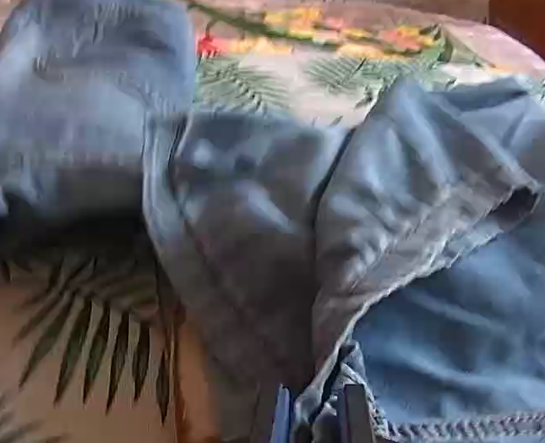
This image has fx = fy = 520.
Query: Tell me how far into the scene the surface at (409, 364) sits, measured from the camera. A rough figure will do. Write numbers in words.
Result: sixteen centimetres
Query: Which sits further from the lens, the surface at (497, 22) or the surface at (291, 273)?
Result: the surface at (497, 22)
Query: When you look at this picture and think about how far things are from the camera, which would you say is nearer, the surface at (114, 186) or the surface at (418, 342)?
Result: the surface at (418, 342)
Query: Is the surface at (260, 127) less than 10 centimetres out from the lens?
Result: no
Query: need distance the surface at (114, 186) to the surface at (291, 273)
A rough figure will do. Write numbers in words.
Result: eight centimetres
